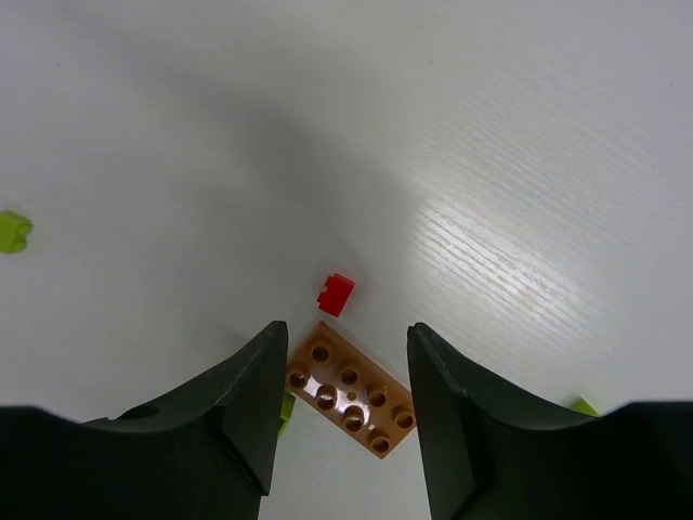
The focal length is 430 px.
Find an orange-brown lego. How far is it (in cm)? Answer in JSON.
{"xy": [352, 390], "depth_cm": 18.9}
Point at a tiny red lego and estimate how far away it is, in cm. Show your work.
Position in the image: (336, 294)
Edge pixels: (326, 312), (344, 276)
Size in pixels = sqrt((344 - 326)**2 + (312 - 276)**2) = 40 px
Physical size ~ 1.7 cm
Depth = focal length * physical size / size in pixels = 430 * 1.7 / 40 = 18.3 cm
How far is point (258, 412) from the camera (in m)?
0.100
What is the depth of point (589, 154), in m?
0.175
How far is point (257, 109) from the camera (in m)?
0.174
